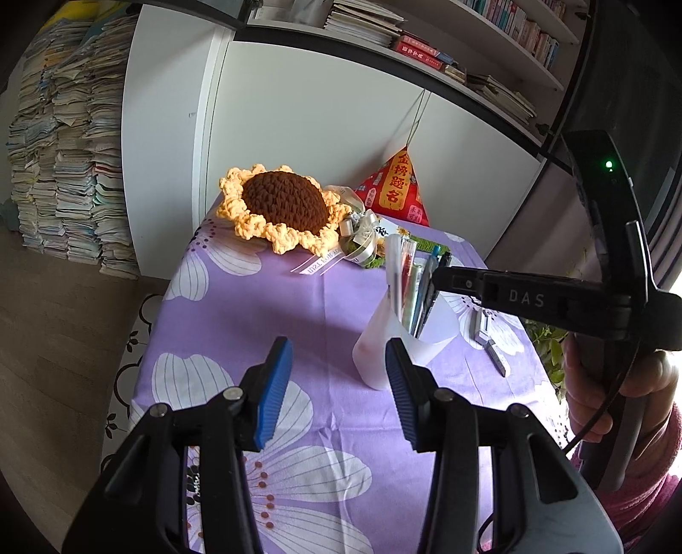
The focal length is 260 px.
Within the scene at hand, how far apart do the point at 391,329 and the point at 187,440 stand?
17.4 centimetres

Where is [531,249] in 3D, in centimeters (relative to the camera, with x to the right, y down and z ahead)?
(72.5, -10.9, 81.1)

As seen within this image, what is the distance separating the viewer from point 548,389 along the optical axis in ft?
1.046

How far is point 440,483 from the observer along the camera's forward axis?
1.74 inches

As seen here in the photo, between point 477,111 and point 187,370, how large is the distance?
2.889ft

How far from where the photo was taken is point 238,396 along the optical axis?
74 mm

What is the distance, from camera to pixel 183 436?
0.201 feet

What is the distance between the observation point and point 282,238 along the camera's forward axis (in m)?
0.314

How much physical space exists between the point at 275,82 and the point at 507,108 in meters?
0.794

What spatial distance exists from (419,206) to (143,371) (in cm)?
61.9

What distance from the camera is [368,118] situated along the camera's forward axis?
0.576 metres

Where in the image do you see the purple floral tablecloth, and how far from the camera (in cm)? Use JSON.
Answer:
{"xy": [256, 307], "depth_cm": 28.5}

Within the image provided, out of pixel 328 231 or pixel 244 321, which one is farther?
pixel 328 231

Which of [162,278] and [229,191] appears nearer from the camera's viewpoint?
[229,191]

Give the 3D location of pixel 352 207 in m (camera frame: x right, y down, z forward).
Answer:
(0.016, -0.114, 0.409)

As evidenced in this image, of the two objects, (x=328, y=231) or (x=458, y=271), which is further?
(x=328, y=231)

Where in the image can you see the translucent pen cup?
[383,341]

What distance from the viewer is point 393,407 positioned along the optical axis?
0.243m

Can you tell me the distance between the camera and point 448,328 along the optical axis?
0.224 metres
